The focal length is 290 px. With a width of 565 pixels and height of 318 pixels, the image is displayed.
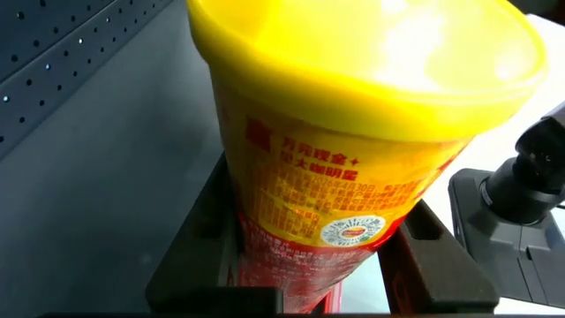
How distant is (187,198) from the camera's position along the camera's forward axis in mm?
252

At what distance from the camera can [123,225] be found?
0.230 meters

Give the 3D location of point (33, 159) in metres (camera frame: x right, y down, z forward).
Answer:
(-0.226, -0.005, 0.262)

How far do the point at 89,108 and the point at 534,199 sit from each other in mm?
570

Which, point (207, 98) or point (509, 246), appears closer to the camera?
point (207, 98)

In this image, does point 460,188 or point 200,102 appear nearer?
point 200,102

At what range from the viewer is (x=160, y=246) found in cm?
22.4

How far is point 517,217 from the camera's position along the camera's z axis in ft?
1.400

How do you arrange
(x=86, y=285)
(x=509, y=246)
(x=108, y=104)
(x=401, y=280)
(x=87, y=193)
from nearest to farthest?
(x=401, y=280), (x=86, y=285), (x=87, y=193), (x=108, y=104), (x=509, y=246)

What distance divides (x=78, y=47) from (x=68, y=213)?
203mm

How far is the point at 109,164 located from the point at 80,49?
16.2cm

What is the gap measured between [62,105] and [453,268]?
0.380 meters

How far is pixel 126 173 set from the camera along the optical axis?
0.858 feet

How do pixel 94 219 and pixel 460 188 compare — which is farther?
pixel 460 188

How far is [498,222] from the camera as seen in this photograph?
1.439 feet

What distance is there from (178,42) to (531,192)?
533 mm

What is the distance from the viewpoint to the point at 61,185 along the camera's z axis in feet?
0.810

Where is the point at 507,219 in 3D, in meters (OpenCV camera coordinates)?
(0.336, 0.081, 0.436)

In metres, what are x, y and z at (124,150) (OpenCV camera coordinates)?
(-0.153, -0.014, 0.279)

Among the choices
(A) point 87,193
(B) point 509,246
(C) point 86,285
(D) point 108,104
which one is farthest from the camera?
(B) point 509,246

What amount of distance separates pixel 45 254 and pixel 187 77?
9.40 inches

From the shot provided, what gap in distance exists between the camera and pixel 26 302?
7.58 inches

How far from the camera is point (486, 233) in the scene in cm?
43.5
